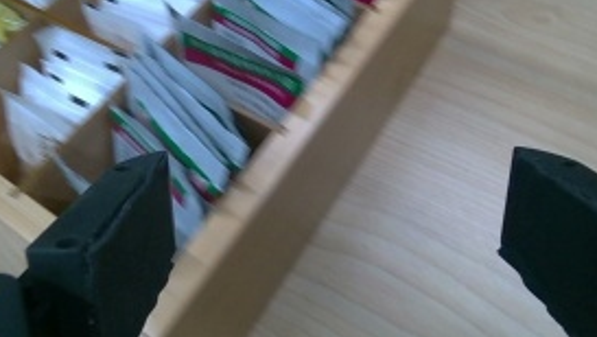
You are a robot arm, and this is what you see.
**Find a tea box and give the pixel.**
[350, 145]

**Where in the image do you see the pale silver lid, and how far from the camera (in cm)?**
can't see any pale silver lid

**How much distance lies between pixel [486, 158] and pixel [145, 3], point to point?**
around 18.2 centimetres

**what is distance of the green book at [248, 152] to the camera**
can't see any green book

